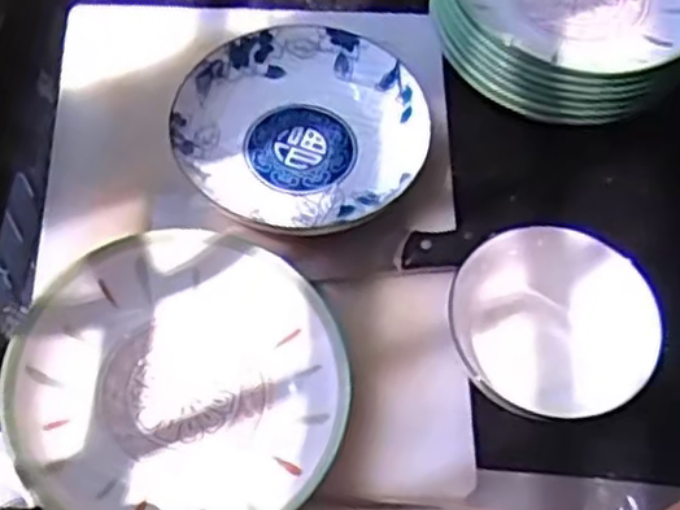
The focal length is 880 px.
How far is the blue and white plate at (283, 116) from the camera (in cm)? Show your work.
Endpoints: (168, 129), (432, 129)
Real size ≈ 19.0 cm
Size in pixels = 432 - 168 = 264 px
Depth = focal length * real size / size in pixels = 880 * 19.0 / 264 = 63.3 cm
